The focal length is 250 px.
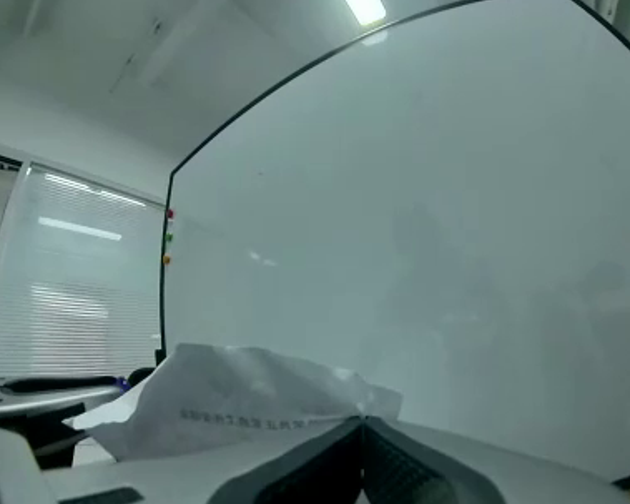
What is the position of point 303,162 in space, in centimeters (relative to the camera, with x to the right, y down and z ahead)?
(-2.4, -16.7, 46.9)

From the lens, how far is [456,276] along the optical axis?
0.27m

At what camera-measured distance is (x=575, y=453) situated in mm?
127

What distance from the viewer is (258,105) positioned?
2.064ft

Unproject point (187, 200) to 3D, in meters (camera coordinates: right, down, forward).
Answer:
(-0.366, -0.152, 0.708)

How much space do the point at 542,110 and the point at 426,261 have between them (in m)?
0.29

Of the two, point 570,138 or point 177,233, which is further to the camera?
point 177,233

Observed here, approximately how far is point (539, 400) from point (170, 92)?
306.6 centimetres

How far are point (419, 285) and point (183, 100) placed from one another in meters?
2.89

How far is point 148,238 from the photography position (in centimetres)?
187.0

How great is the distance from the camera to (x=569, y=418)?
5.81 inches

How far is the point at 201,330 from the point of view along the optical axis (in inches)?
20.67

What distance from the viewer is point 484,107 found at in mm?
302

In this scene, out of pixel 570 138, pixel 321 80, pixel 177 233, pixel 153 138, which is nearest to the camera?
pixel 570 138

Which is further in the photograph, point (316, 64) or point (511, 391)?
point (316, 64)

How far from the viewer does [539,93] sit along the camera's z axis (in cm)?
25.8

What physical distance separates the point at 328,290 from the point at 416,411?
0.677ft
